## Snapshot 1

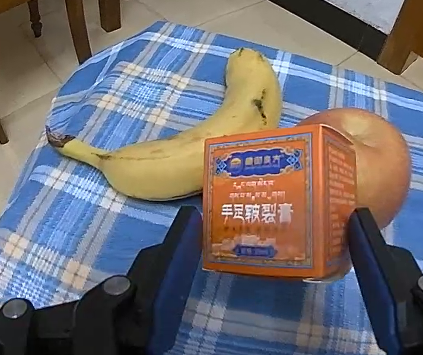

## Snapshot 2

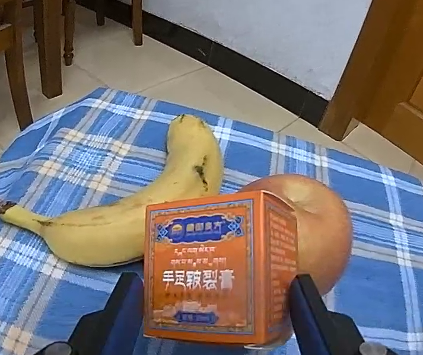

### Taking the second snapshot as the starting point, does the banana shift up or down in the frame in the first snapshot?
up

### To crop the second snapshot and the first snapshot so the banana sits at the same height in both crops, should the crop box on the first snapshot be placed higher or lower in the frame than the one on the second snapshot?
higher

